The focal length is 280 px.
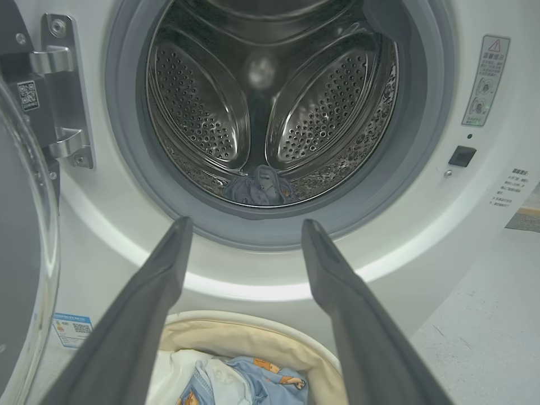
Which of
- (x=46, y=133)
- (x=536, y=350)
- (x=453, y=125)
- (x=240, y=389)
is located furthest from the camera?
(x=536, y=350)

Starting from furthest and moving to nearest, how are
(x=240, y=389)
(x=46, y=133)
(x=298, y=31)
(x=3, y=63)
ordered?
1. (x=298, y=31)
2. (x=240, y=389)
3. (x=46, y=133)
4. (x=3, y=63)

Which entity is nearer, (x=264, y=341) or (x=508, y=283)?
(x=264, y=341)

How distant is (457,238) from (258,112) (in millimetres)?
456

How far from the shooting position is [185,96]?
0.610 metres

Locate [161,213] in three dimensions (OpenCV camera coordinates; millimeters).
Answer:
(-135, 14, 338)

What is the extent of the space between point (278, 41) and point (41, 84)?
1.526 feet

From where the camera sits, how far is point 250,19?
536mm

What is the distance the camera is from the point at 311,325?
1.480ft

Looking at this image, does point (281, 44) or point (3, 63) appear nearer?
point (3, 63)

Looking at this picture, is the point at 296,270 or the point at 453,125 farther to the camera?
the point at 296,270

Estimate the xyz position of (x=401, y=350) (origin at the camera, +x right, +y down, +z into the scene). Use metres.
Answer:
(0.028, 0.032, 0.061)

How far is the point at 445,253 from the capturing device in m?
0.373

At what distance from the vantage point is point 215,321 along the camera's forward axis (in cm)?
41.2

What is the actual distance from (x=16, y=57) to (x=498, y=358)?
1.029 m

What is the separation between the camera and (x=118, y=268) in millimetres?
356

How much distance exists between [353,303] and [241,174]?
662 millimetres

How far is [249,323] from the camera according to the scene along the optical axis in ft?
1.359

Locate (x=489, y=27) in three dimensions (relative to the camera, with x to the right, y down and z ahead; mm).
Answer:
(192, -153, 239)

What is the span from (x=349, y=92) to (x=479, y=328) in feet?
2.342

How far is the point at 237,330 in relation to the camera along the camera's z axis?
1.351 feet

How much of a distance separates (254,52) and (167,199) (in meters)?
0.403

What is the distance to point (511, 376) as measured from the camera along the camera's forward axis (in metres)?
0.654
